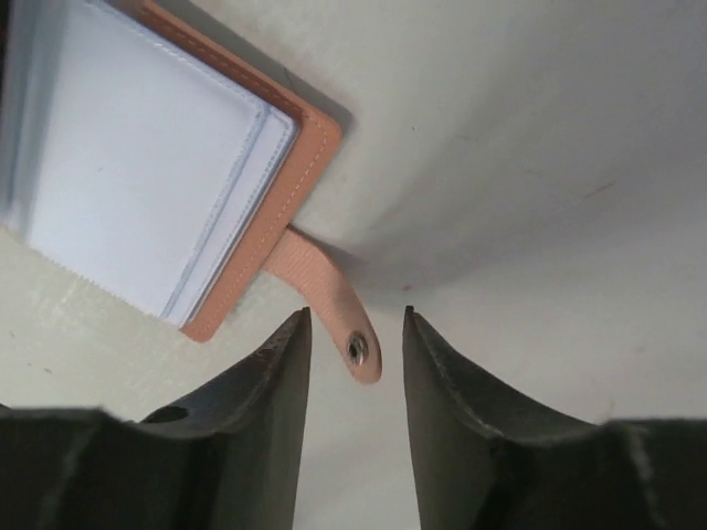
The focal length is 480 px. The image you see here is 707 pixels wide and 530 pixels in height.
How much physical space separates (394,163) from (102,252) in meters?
0.101

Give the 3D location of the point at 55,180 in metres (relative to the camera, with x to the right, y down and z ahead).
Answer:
(-0.089, -0.025, 0.143)

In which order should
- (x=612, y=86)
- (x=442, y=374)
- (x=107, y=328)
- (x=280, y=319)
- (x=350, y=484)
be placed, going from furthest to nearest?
(x=350, y=484) > (x=107, y=328) > (x=280, y=319) > (x=612, y=86) > (x=442, y=374)

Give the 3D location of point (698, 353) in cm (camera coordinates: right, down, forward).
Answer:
(11.9, 3.1, 16.1)

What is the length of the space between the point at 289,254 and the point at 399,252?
0.036 m

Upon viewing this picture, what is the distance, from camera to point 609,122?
0.119 metres

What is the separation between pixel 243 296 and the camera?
177 mm

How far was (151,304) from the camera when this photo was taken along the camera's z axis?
171 mm

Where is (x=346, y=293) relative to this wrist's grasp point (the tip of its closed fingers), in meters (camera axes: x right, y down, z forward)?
(-0.003, -0.008, 0.011)

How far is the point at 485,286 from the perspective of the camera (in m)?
0.157

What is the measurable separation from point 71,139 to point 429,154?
0.327ft

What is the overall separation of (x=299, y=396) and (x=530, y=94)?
0.313 feet

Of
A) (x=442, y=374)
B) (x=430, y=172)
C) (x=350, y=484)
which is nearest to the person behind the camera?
(x=442, y=374)

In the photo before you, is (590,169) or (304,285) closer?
(590,169)

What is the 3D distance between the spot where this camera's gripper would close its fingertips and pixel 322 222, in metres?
0.032

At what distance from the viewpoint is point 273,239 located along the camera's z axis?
0.152m

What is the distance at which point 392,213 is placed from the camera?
0.476 ft

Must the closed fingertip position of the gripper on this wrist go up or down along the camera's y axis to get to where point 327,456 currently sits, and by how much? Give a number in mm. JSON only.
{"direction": "down", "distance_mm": 79}

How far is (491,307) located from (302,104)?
0.298 feet

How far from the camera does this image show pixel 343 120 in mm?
129

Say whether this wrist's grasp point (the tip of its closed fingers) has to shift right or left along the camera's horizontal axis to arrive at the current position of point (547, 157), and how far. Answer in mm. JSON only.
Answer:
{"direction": "right", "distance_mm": 51}

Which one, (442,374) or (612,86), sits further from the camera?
(612,86)

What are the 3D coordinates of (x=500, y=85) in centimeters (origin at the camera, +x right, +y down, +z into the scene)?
(3.7, -4.5, 11.7)

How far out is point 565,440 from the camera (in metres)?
0.040

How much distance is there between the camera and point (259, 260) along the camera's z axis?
158 millimetres

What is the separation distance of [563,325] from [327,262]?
0.275 feet
